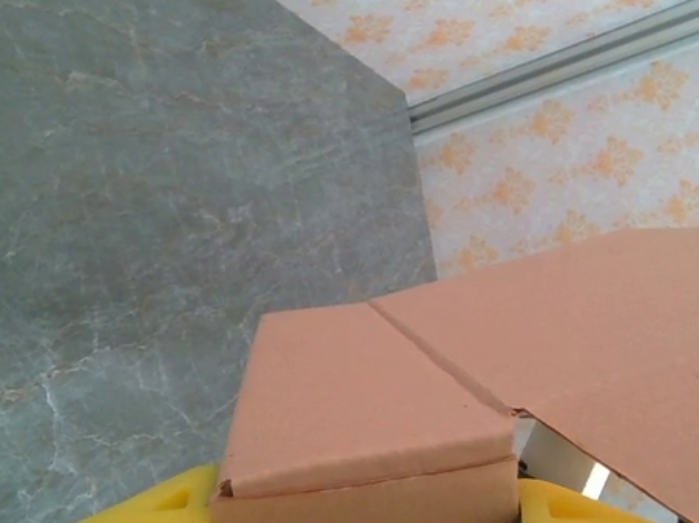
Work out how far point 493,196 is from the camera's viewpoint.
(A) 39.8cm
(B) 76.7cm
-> (B)
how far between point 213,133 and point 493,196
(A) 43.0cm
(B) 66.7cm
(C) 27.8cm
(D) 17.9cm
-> (A)
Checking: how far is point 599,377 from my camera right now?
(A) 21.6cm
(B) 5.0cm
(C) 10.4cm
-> (C)
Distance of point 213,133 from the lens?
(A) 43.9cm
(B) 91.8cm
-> (A)
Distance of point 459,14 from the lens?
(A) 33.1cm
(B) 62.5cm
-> (B)
